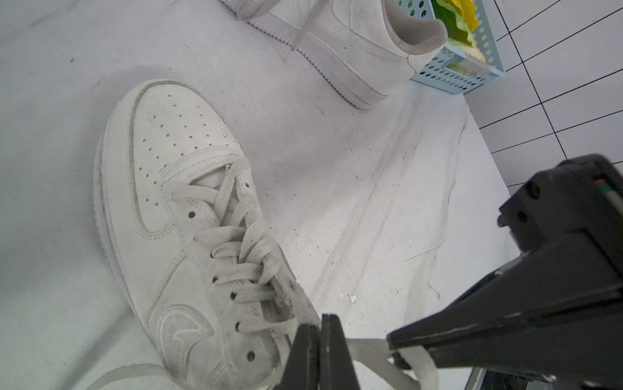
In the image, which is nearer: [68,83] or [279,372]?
[279,372]

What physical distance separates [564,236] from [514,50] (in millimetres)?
558

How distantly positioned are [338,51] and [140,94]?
19.9 cm

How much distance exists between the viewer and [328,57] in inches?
11.41

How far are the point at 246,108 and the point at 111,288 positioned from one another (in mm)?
173

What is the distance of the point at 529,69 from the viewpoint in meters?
0.495

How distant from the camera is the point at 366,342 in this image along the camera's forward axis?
0.113m

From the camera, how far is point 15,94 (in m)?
0.161

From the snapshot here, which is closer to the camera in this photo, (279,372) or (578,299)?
(578,299)

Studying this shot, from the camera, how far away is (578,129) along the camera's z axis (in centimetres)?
48.5

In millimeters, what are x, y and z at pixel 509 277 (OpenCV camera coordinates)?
(70, 27, 99)

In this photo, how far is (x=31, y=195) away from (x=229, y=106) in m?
0.151

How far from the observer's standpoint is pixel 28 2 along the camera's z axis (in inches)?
6.81

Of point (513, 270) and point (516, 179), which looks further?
point (516, 179)

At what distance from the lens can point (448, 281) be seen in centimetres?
38.4

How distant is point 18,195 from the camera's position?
0.155 meters

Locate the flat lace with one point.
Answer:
(367,349)

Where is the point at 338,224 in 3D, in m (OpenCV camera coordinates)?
(0.029, 0.029, 0.292)
